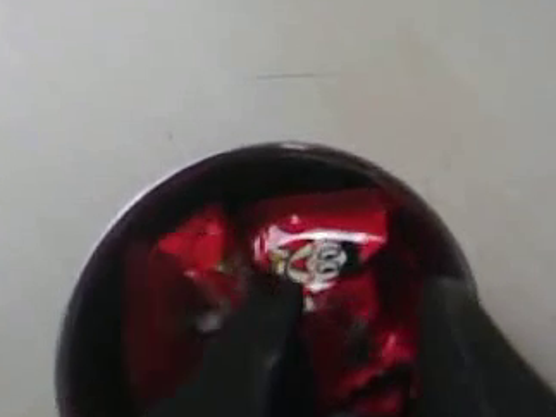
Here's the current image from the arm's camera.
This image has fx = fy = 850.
1. Give me the depth of point <24, 307>. (Unit: centimetres)
21.7 cm.
2. hey which is further back, point <339, 314> or point <12, 121>
Point <12, 121>.
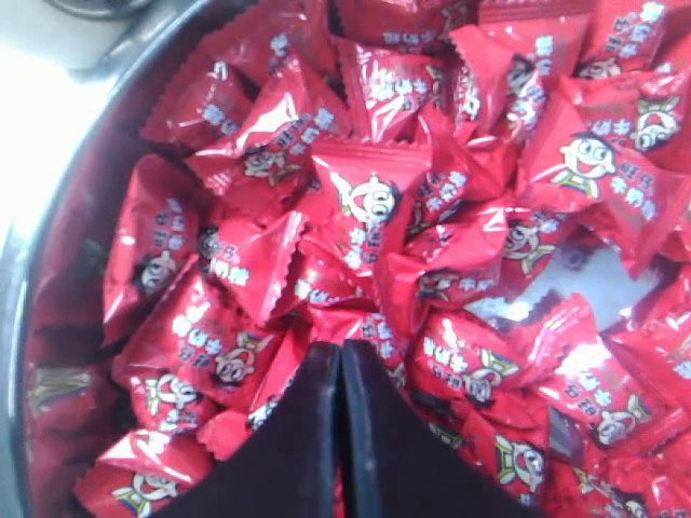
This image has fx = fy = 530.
3. Give me the depth of point <674, 338>. (Unit: centimetres)
13.7 cm.
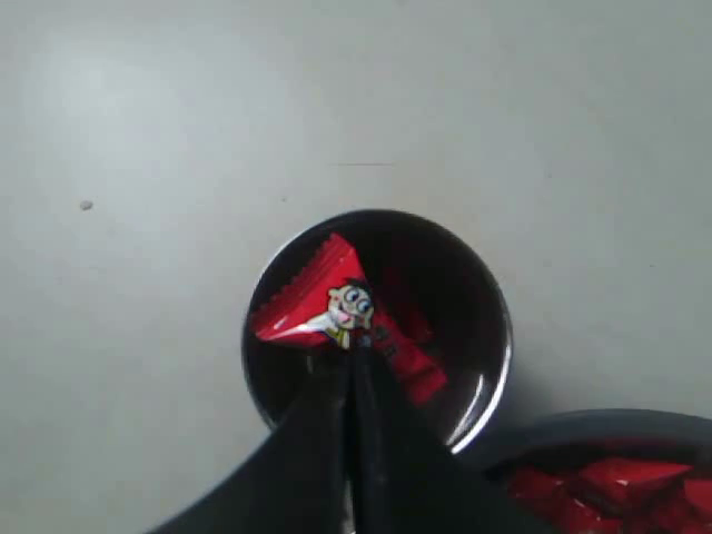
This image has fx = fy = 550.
4. Give me the depth of point <162, 184>. (Unit: centimetres)
22.9 cm.
